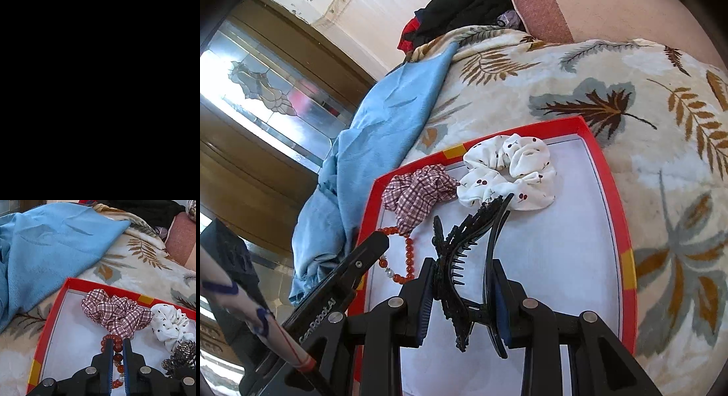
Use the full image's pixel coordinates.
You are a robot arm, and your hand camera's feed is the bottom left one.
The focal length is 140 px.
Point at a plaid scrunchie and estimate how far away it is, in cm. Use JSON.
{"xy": [117, 313], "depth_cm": 16.6}
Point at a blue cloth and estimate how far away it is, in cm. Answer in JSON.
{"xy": [17, 257], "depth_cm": 17.6}
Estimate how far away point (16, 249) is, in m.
0.18
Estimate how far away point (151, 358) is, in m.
0.18
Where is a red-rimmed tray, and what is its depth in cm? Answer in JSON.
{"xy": [44, 334], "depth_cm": 13.4}
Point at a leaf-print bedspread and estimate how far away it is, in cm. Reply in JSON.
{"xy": [142, 268], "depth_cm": 33.4}
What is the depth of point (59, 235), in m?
0.30
